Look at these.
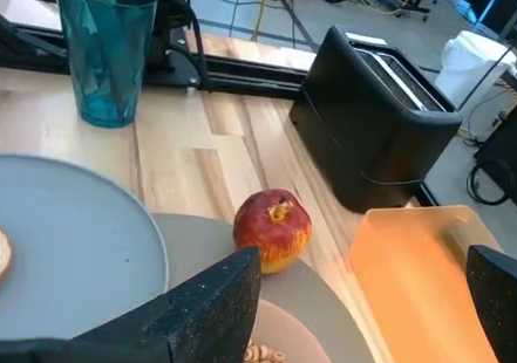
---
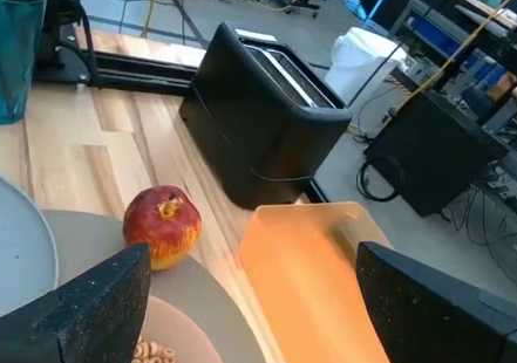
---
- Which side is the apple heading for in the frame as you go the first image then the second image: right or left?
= left
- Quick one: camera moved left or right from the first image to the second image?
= right
